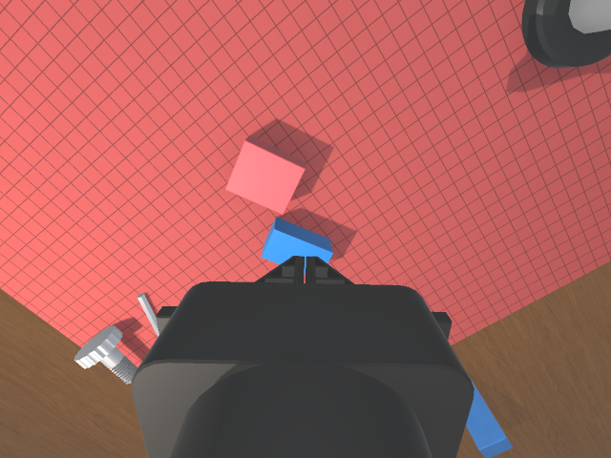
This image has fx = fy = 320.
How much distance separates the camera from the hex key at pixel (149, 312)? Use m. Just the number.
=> 0.360
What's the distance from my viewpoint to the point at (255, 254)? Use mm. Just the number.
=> 343
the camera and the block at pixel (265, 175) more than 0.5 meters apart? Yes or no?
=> no
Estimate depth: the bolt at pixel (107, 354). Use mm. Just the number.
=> 340
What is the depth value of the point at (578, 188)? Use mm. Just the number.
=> 325
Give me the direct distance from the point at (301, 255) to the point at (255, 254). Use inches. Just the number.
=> 2.4
